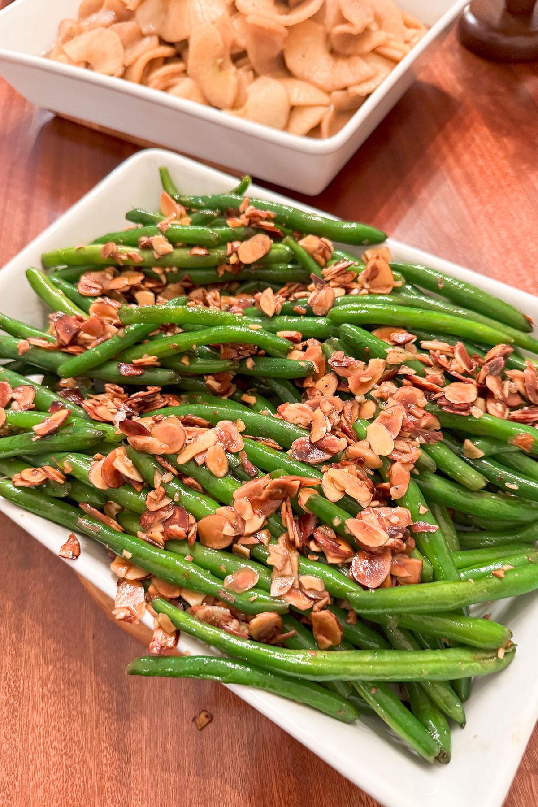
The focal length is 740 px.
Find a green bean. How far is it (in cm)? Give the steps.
Location: (343, 659)
Endpoints: (156, 611), (500, 669)
Size in the image = √((500 - 156)² + (669 - 611)²) = 349 px
Actual size ≈ 11.0 cm
Distance from the camera = focal length × actual size / size in the image = 740 × 11.0 / 349 = 23.3 cm
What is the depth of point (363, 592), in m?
0.238
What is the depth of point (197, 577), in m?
0.249
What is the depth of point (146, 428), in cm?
27.1
